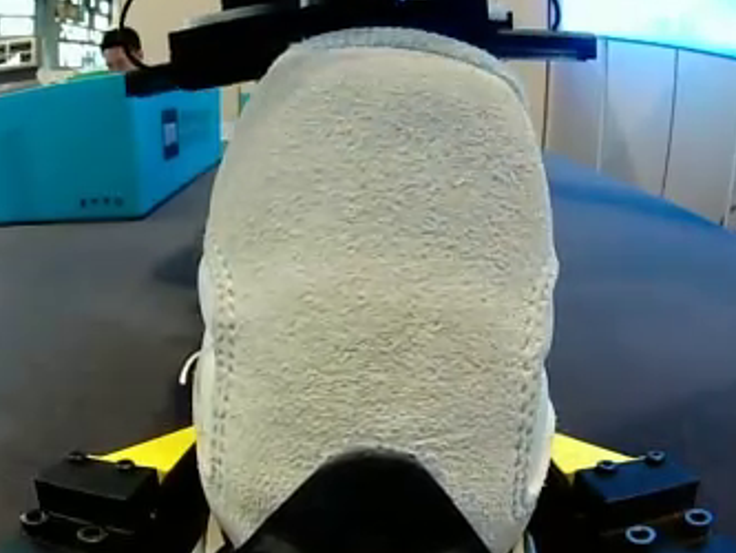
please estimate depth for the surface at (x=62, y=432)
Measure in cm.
15 cm
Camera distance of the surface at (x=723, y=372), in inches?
7 in
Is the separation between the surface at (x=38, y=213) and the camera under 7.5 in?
no
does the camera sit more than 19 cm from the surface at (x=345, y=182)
no
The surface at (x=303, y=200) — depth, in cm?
8 cm
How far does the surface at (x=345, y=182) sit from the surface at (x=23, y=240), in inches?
17 in
